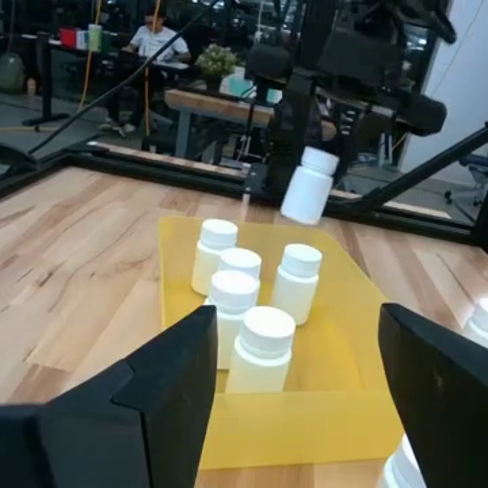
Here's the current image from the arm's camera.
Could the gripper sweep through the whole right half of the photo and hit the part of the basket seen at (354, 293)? yes
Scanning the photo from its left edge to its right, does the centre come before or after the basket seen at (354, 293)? before
